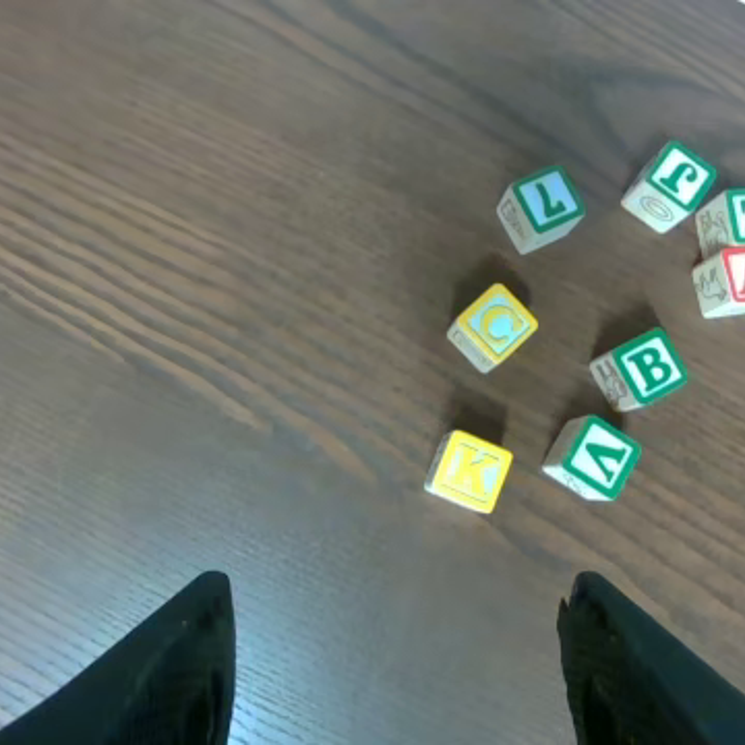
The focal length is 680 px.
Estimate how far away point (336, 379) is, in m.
0.340
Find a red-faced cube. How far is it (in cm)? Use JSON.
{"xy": [735, 278], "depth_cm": 33.6}
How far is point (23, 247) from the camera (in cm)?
33.7
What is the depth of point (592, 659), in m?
0.082
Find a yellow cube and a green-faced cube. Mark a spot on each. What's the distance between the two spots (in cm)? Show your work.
Yellow cube: pixel (468, 468), depth: about 30.8 cm
Green-faced cube: pixel (543, 210), depth: about 33.2 cm
Difference across the image: about 13.0 cm
Depth difference = 33.2 - 30.8 = 2.4 cm
Straight-line distance = sqrt(difference across the image^2 + depth difference^2) = sqrt(13.0^2 + 2.4^2) = 13.2 cm
